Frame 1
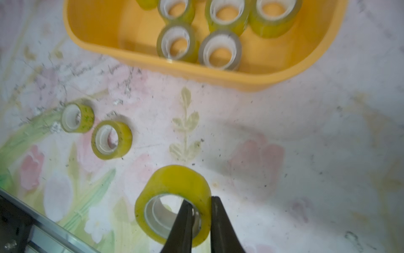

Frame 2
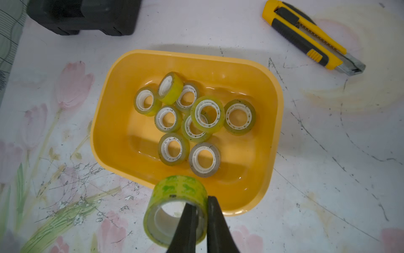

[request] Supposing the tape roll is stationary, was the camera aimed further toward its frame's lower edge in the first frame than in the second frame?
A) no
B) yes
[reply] A) no
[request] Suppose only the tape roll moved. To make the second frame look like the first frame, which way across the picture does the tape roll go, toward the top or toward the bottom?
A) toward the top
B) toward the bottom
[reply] B) toward the bottom
